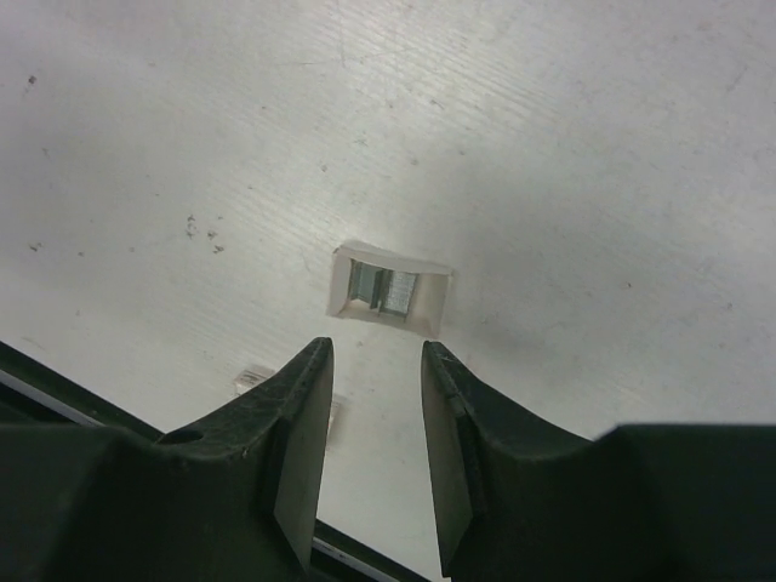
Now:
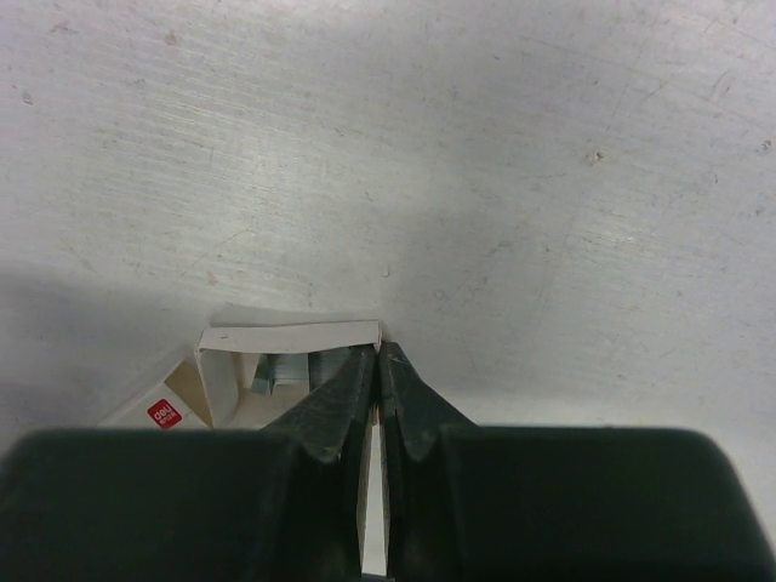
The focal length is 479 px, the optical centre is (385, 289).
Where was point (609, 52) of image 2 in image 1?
[645, 231]
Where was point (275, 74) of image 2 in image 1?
[462, 193]
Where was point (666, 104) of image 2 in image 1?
[673, 267]
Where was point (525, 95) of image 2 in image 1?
[594, 240]
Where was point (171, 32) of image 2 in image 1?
[416, 158]
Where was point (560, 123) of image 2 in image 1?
[611, 261]
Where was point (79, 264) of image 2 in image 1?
[302, 263]
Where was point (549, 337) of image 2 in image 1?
[575, 394]
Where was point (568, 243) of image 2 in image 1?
[600, 333]
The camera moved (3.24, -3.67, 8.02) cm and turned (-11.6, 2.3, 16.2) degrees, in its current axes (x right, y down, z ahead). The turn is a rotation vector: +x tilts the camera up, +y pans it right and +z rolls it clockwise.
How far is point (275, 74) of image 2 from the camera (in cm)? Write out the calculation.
Same point in image 1: (462, 193)
Lens distortion: small
Corrected for the turn = (462, 193) rotated by (11.6, -2.3, -16.2) degrees = (401, 72)
Shift in x = 401 − 275 = 126 px
Pixels from centre = 401 − 385 = 16 px
Depth = (focal length × move right − pixels from centre × move ahead) ÷ shift = (479 × 3.24 − 16 × 8.02) ÷ 126 = (1551.96 − 128.32) ÷ 126 = 1423.64 ÷ 126 = 11.3 cm
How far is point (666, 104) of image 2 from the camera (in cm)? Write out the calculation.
Same point in image 1: (673, 267)
Lens distortion: small
Corrected for the turn = (673, 267) rotated by (11.6, -2.3, -16.2) degrees = (629, 90)
Shift in x = 629 − 666 = -37 px
Pixels from centre = 629 − 385 = 244 px
Depth = (focal length × move right − pixels from centre × move ahead) ÷ shift = (479 × 3.24 − 244 × 8.02) ÷ (-37) = (1551.96 − 1956.88) ÷ (-37) = -404.92 ÷ (-37) = 10.9 cm
